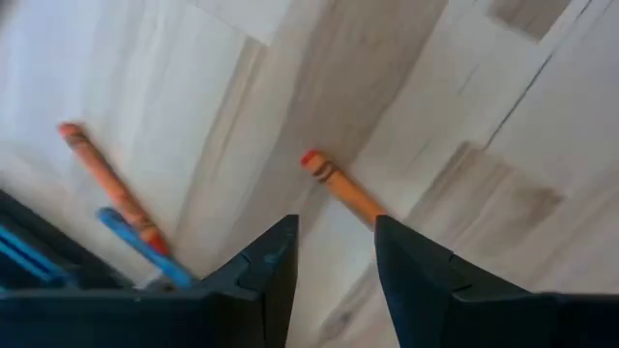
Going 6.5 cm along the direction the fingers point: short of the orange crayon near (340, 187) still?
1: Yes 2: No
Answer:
2
